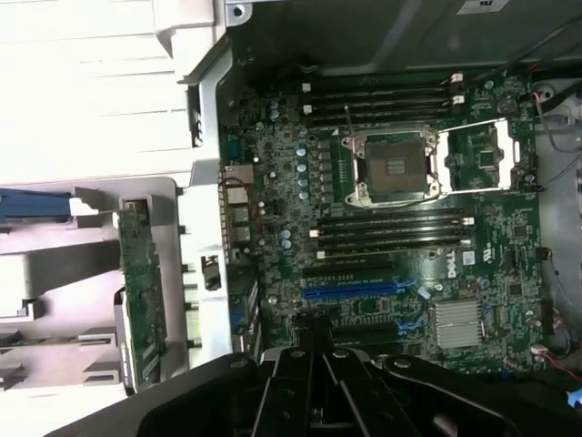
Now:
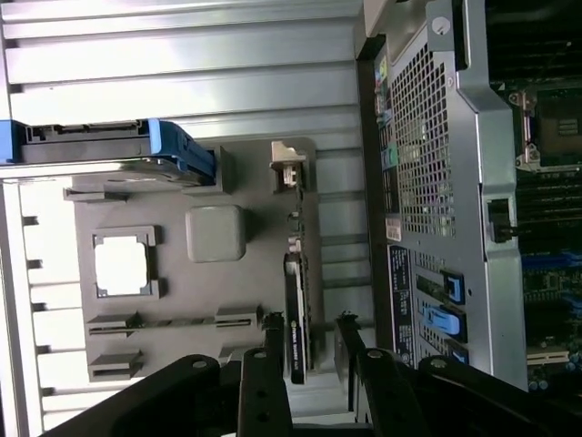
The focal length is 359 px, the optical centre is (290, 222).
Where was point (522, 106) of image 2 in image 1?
[352, 149]
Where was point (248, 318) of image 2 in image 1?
[108, 337]
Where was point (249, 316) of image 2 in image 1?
[109, 336]
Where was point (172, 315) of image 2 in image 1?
[50, 333]
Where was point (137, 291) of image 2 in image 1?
[14, 314]
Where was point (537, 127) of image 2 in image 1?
[367, 168]
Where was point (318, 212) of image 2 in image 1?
[180, 242]
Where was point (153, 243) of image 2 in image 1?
hidden
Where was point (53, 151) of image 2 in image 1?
out of view
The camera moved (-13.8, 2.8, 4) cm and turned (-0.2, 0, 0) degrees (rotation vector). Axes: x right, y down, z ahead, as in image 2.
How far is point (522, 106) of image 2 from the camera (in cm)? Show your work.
In image 1: (352, 149)
Lens distortion: small
Corrected for the turn = (352, 149) rotated by (0.2, 0, 0) degrees = (352, 148)
Shift in x = 352 - 522 = -170 px
Pixels from centre = 352 - 290 = 62 px
Depth = (focal length · move right - pixels from centre · move ahead) / shift = (359 · (-13.8) - 62 · 4) / (-170) = (-4954.2 - 248) / (-170) = -5202.2 / (-170) = 30.6 cm
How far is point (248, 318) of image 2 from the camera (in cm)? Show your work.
In image 1: (108, 337)
Lens distortion: small
Corrected for the turn = (108, 337) rotated by (0.2, 0, 0) degrees = (108, 336)
Shift in x = 108 - 248 = -140 px
Pixels from centre = 108 - 290 = -182 px
Depth = (focal length · move right - pixels from centre · move ahead) / shift = (359 · (-13.8) - (-182) · 4) / (-140) = (-4954.2 - (-728)) / (-140) = -4226.2 / (-140) = 30.2 cm
